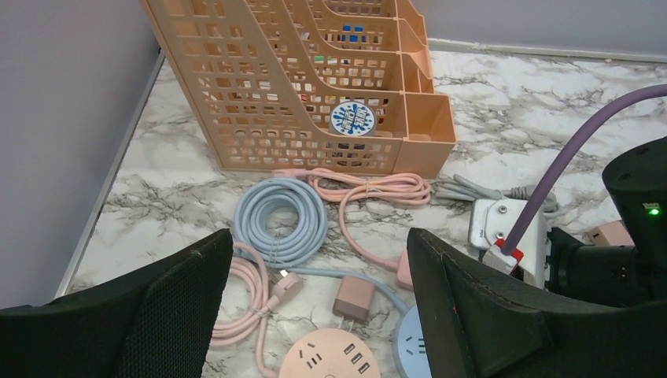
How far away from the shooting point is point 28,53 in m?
0.40

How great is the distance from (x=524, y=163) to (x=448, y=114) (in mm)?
166

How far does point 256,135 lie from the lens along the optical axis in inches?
16.89

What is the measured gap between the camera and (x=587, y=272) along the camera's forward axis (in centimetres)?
24.5

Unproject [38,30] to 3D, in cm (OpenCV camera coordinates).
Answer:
(-35.9, -19.6, 40.7)

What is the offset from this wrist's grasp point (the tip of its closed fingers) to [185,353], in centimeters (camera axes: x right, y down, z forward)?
(-3.8, 3.0, -4.8)

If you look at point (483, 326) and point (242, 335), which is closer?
point (483, 326)

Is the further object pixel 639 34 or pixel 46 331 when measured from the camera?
pixel 639 34

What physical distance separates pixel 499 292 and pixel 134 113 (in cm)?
63.4

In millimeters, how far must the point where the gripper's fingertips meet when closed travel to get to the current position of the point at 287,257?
273

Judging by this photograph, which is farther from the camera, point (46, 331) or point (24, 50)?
point (24, 50)

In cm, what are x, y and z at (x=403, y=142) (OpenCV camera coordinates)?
(8.4, -6.4, 43.1)

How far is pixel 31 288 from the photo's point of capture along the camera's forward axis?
1.355 feet

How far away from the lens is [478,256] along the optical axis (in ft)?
0.81

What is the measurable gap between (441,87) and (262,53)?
38.1 centimetres

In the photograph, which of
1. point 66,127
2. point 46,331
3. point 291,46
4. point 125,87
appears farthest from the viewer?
point 125,87

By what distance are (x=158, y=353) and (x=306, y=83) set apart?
416 millimetres

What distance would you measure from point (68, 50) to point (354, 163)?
1.353 feet

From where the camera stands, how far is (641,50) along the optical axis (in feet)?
2.17

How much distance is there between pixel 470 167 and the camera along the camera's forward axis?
51.9cm

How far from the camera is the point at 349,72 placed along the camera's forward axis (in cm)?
54.4

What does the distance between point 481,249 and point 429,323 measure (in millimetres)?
142

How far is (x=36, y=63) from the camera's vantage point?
1.333 feet

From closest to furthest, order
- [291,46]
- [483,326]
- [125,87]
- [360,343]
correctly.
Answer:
[483,326] < [360,343] < [291,46] < [125,87]

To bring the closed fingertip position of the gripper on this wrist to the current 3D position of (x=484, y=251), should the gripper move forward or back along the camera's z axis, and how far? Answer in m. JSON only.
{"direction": "forward", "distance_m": 0.092}

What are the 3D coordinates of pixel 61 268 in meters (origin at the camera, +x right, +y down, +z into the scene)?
(-0.370, 0.102, 0.454)

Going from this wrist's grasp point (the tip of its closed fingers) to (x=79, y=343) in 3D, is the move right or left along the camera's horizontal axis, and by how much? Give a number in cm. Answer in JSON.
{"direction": "left", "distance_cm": 3.8}
